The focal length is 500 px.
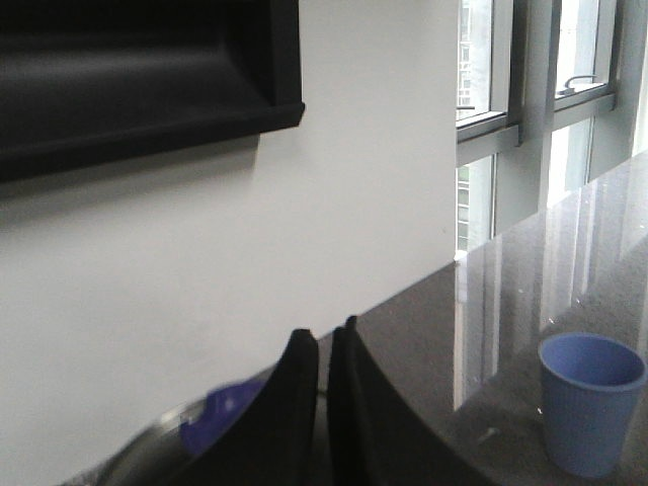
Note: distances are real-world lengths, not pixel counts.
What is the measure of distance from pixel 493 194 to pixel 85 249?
1665 millimetres

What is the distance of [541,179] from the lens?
1.766 metres

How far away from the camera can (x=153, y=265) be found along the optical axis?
471mm

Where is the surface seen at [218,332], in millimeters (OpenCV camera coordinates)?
(-115, 119, 540)

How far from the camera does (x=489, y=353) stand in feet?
2.064

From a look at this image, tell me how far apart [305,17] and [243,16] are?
10.7 cm

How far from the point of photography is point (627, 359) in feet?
1.417

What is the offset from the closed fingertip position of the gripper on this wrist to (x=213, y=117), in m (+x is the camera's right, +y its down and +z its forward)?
(-0.094, -0.122, 0.309)

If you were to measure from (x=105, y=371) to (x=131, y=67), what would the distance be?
272 mm

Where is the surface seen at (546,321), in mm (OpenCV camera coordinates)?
(304, 135, 689)

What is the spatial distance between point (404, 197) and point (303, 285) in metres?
0.216

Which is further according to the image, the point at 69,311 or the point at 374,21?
the point at 374,21

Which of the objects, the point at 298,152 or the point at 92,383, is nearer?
the point at 92,383

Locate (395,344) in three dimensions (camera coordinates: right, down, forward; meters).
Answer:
(0.091, 0.157, 0.645)

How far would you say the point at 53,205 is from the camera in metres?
0.403

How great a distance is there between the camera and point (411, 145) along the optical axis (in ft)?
2.340

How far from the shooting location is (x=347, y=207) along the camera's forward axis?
2.105 feet

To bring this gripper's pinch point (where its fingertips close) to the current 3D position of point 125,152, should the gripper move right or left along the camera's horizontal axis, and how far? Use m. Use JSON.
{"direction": "left", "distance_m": 0.149}

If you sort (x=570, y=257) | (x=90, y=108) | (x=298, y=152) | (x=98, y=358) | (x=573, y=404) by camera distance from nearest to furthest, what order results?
(x=90, y=108)
(x=573, y=404)
(x=98, y=358)
(x=298, y=152)
(x=570, y=257)

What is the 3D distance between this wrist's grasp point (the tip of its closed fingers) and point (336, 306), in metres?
0.559

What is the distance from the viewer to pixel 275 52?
0.443 metres

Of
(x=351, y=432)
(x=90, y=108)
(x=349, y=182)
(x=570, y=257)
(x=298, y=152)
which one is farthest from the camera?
(x=570, y=257)

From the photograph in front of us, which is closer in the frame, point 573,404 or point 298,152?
point 573,404

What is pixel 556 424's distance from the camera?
430 millimetres

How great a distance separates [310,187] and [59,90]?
28.9 centimetres

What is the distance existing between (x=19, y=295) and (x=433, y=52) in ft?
1.903

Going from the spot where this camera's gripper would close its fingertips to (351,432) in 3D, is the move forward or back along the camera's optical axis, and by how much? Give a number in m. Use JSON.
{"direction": "back", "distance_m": 0.043}
